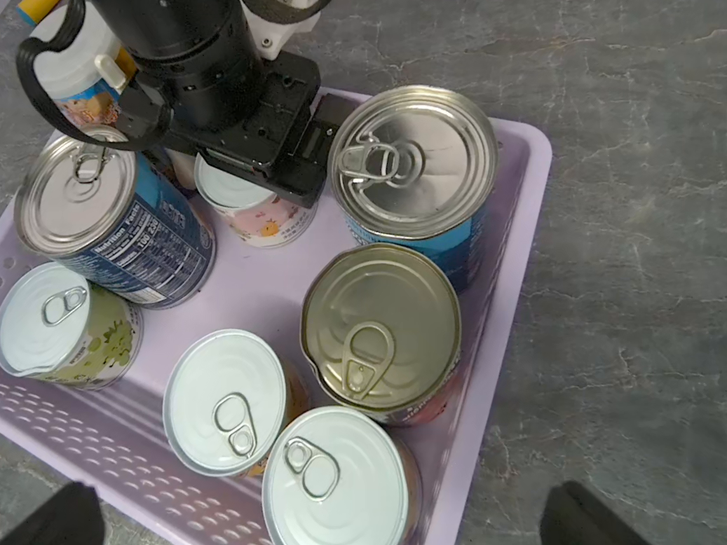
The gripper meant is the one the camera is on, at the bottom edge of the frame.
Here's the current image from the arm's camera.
The axial distance from the jaws to the pale-lidded can at (381, 324) is 11.5 cm.
From the hand's current position, the blue soup can at (100, 214) is to the left.
The forward offset of the blue soup can at (100, 214) from the gripper's fingertips along the approach axis is 19.1 cm.
Measured against the claw, the pale-lidded can at (381, 324) lies right.
